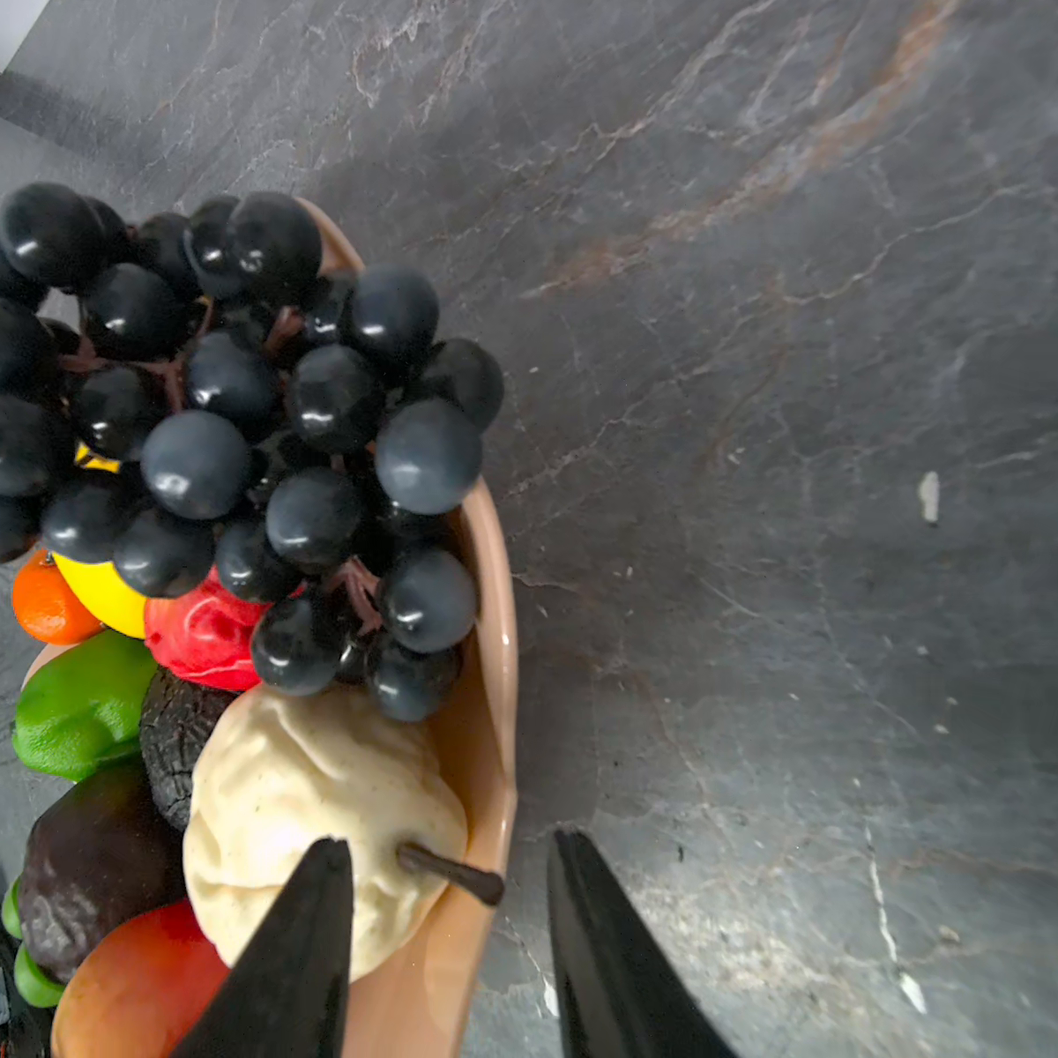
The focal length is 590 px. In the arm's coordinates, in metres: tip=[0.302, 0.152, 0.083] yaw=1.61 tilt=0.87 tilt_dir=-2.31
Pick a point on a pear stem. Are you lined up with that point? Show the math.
Pear stem: at (451, 876)
Going straight down, the gripper lands at: (628, 759)
Offset right in the picture: about -0.007 m
Offset up in the picture: about -0.008 m
Picture right, in the arm's axes = (cos(yaw), sin(yaw)) = (cos(1.61), sin(1.61)) = (-0.039, 0.999)
Picture up, in the arm's axes = (-sin(yaw), cos(yaw)) = (-0.999, -0.039)
Move = offset right * picture right + offset up * picture up = -0.007 * (-0.039, 0.999) + (-0.008) * (-0.999, -0.039) = (0.008, -0.007) m
Goal = tip + move = (0.302, 0.152) + (0.008, -0.007) = (0.310, 0.145) m
Distance to move = sqrt(0.008^2 + (-0.007)^2) = 0.011 m
Lined up (within 0.02 m)? 0.011 < 0.02, so yes
